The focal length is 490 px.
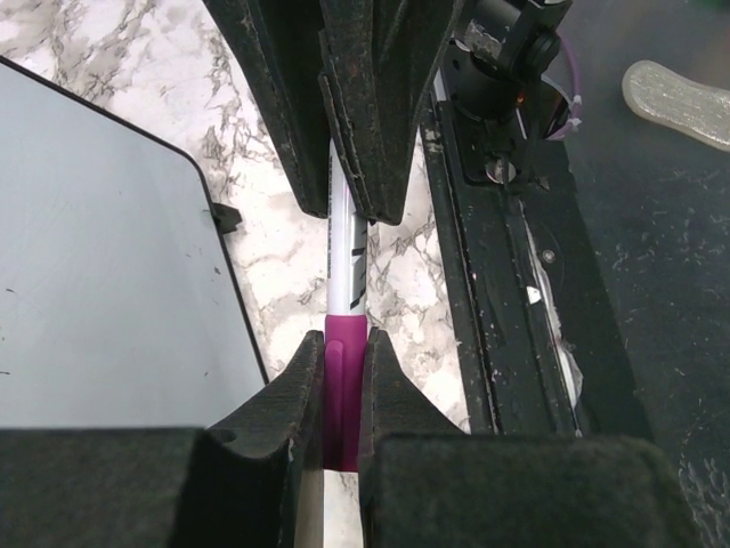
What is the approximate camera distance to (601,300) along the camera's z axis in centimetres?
43.8

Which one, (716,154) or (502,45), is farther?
(716,154)

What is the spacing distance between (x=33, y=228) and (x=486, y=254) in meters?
0.34

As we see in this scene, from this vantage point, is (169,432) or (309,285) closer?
(169,432)

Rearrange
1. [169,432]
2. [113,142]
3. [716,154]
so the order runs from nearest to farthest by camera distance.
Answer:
1. [169,432]
2. [113,142]
3. [716,154]

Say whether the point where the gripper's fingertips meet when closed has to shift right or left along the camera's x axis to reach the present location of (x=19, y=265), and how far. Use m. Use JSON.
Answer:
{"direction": "left", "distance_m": 0.160}

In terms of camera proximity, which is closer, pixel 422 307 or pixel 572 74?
pixel 422 307

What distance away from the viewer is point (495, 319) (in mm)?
424

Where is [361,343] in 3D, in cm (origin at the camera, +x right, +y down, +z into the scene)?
(-0.1, 1.7, 12.4)

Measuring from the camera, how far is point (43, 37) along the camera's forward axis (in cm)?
51.2

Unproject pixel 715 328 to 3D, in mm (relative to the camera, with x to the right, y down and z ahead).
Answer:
(318, 49, 437)

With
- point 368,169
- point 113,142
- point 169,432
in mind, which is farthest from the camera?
point 113,142

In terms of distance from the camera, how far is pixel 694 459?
38.4 cm

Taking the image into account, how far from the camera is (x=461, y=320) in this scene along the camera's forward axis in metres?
0.42

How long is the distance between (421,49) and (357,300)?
2.36 inches

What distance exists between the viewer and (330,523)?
6.3 cm

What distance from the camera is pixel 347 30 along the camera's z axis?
93 mm

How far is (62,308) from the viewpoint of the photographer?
24.4cm

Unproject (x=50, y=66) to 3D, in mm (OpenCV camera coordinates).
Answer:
(-314, -207, 496)

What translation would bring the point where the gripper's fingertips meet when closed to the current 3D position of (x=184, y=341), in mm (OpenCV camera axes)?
(-107, 21, 157)

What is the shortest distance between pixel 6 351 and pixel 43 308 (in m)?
0.03

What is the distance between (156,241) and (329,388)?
0.27 m

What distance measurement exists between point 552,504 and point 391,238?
0.42 m

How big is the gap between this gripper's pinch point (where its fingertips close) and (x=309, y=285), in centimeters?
27.5

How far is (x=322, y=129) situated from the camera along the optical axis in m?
0.12

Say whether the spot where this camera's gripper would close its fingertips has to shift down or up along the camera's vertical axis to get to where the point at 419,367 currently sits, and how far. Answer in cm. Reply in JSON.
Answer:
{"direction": "down", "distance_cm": 5.5}

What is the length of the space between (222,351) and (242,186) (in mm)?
181
